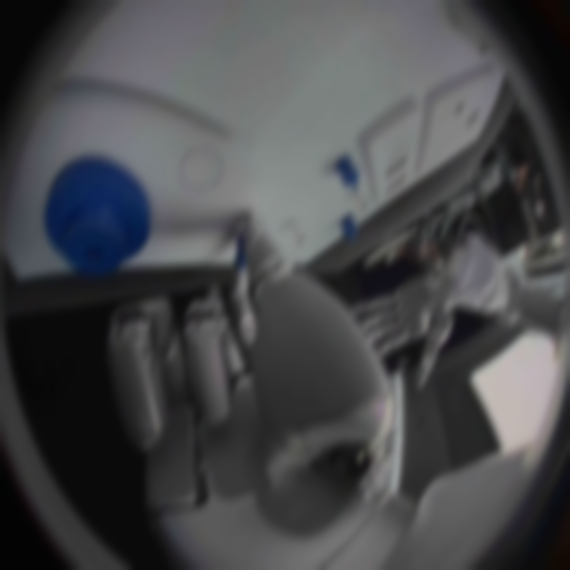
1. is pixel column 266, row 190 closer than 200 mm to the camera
yes
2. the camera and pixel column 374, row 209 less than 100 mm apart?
no
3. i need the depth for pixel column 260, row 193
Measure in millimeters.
Pixel column 260, row 193 sits 107 mm from the camera.
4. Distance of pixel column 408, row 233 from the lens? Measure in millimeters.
In this image, the depth of pixel column 408, row 233 is roughly 1402 mm.
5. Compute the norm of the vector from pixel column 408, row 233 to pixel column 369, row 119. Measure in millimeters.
From pixel column 408, row 233 to pixel column 369, row 119 it is 1931 mm.
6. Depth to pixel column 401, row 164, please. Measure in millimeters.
From the lens, pixel column 401, row 164 is about 117 mm away.
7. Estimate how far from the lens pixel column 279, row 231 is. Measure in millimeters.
The camera is separated from pixel column 279, row 231 by 169 mm.
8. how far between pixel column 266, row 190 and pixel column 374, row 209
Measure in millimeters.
Taking depth into account, pixel column 266, row 190 and pixel column 374, row 209 are 194 mm apart.
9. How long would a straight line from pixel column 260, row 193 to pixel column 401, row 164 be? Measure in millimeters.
As the crow flies, pixel column 260, row 193 to pixel column 401, row 164 is 144 mm.
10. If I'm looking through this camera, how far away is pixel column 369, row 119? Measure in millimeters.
From where the picture was taken, pixel column 369, row 119 is about 76 mm away.
